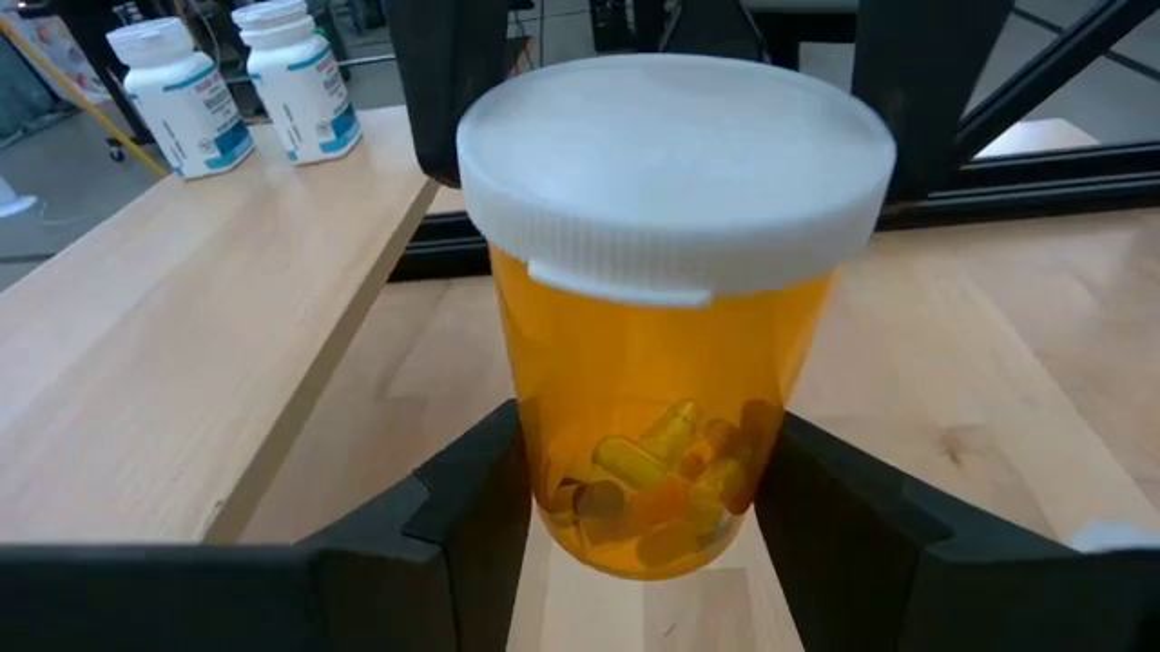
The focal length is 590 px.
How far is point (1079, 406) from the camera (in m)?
0.31
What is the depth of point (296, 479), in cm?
35.8
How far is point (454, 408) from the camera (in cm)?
38.5
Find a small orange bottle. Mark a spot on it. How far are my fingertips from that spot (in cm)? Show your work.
Where the fingertips would meet: pixel (639, 434), depth ≈ 11.0 cm
Small orange bottle: pixel (675, 172), depth ≈ 5.7 cm
Ahead = object depth - fingertip depth = 5.7 - 11.0 = -5.3 cm
Right of the fingertips ≈ -0.1 cm
Down from the fingertips ≈ -3.4 cm
Distance = √(ahead² + right² + down²) = √((-5.3)² + (-0.1)² + (-3.4)²) = 6.3 cm
